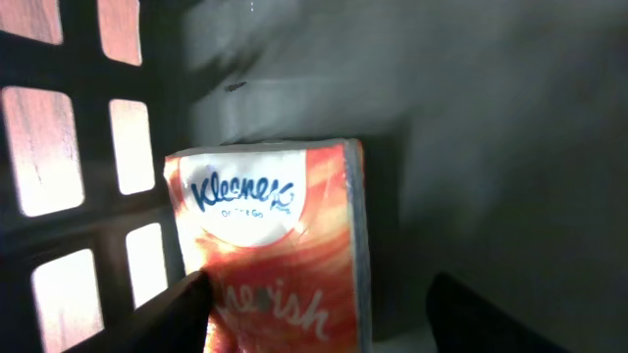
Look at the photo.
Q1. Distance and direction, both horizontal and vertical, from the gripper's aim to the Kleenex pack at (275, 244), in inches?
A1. left: 0.3, up: 0.9

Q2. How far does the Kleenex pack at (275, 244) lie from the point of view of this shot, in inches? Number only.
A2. 3.0

